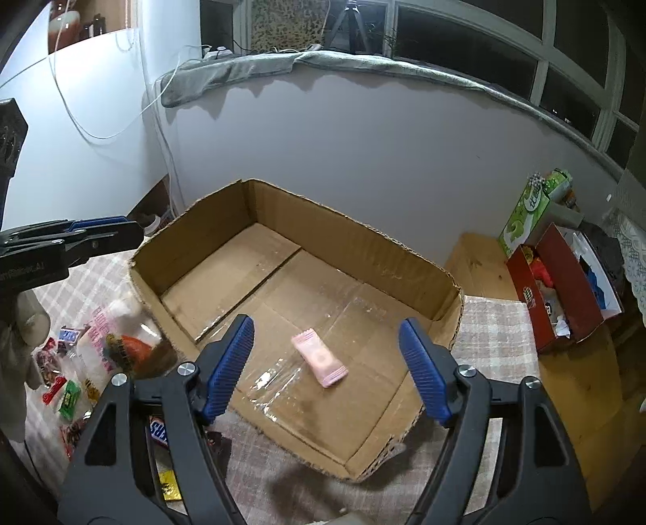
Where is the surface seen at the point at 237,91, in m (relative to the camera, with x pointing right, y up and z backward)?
(-0.211, 0.398, -0.483)

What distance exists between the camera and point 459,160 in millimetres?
526

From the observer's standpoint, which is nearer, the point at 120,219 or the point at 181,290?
the point at 120,219

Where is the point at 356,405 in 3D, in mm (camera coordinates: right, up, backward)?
(25, -115, -165)

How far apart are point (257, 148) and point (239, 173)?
0.102 meters

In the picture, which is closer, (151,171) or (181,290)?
(181,290)

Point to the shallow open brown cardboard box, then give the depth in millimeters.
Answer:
(363, 246), 225 millimeters

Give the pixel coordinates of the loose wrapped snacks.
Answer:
(70,388)

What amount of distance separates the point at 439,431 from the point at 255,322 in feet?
0.621

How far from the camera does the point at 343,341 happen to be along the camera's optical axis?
0.201 m

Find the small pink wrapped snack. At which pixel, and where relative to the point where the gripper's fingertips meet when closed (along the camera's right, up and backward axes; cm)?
[319, 359], offset (-0.5, -4.5, -5.4)

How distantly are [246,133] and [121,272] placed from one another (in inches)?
18.39

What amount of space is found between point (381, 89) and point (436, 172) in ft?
0.826

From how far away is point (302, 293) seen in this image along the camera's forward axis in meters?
0.237

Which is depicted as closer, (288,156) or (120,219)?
(120,219)

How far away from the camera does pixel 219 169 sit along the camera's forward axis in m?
0.651

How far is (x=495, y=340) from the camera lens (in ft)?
0.663

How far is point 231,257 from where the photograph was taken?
0.263m

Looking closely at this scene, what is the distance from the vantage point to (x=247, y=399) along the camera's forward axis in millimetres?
164

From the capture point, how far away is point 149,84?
446 millimetres
